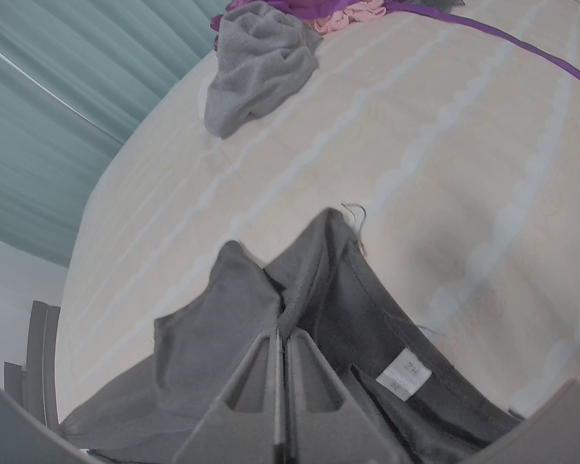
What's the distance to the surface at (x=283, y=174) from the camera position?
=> The surface at (x=283, y=174) appears at a camera distance of 186 millimetres.
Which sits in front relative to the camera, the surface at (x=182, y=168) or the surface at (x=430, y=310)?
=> Comparing the surface at (x=182, y=168) with the surface at (x=430, y=310), the nearer to the camera is the surface at (x=430, y=310).
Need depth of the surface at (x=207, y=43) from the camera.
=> From where the picture was taken, the surface at (x=207, y=43) is about 948 millimetres away.
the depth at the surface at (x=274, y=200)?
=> The surface at (x=274, y=200) is at a depth of 180 millimetres.
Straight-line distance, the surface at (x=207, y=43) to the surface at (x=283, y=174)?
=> The distance from the surface at (x=207, y=43) to the surface at (x=283, y=174) is 1438 millimetres.
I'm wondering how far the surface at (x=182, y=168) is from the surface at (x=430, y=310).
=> The vector from the surface at (x=430, y=310) to the surface at (x=182, y=168) has a length of 355 millimetres.
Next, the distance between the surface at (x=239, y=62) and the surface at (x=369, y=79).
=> The distance from the surface at (x=239, y=62) to the surface at (x=369, y=79) is 158 millimetres.
